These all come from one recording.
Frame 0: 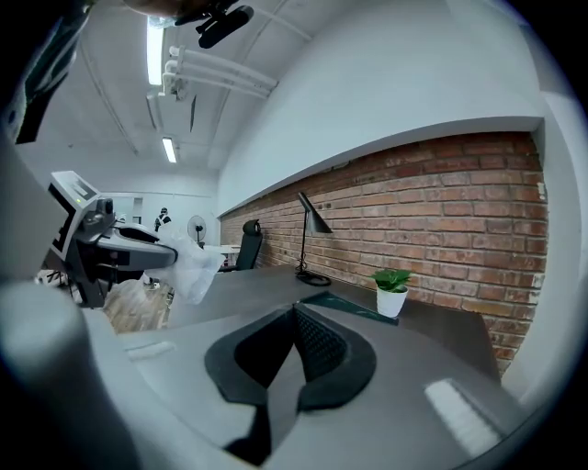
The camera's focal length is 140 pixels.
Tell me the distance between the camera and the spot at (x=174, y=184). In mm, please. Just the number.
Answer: 3469
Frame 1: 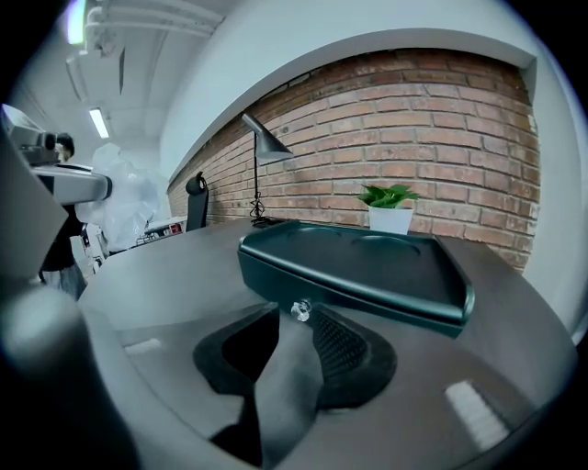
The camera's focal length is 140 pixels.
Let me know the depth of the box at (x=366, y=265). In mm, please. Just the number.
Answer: 118
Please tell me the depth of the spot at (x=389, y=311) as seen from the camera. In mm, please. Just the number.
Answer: 78
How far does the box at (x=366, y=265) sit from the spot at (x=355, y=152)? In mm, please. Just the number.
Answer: 491
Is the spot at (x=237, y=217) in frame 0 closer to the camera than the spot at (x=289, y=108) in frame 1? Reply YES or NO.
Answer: NO
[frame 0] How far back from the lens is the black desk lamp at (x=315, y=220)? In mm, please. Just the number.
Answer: 730
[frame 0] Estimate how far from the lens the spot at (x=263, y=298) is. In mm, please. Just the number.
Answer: 563
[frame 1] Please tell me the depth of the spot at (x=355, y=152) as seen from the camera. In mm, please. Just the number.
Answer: 444
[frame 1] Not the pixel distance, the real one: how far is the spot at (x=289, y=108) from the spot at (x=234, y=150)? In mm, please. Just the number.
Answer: 514
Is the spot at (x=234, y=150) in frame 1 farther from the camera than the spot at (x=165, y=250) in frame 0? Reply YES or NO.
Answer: YES
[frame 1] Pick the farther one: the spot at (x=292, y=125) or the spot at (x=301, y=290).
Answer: spot at (x=292, y=125)
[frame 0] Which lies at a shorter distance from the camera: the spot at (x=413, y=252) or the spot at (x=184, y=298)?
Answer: spot at (x=184, y=298)
